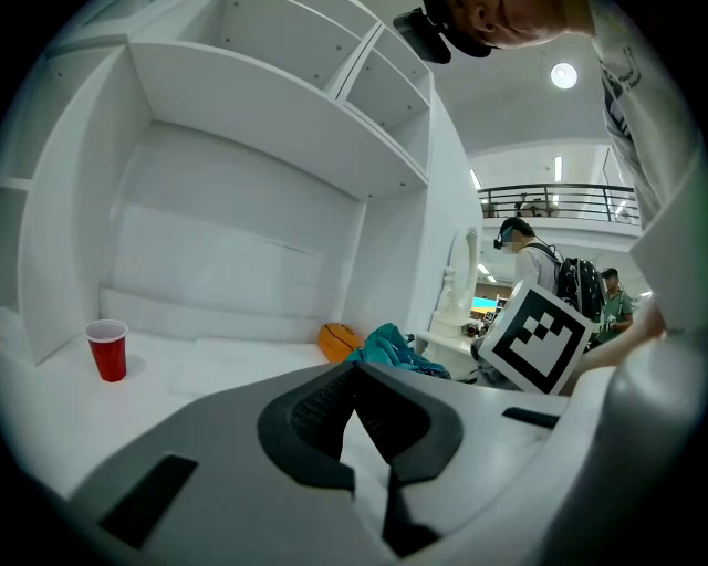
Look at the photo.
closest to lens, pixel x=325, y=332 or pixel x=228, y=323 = pixel x=228, y=323
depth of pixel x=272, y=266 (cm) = 43
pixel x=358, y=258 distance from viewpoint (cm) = 56
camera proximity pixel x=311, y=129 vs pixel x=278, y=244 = pixel x=311, y=129
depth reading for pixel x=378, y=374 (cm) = 9
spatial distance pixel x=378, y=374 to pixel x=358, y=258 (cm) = 49
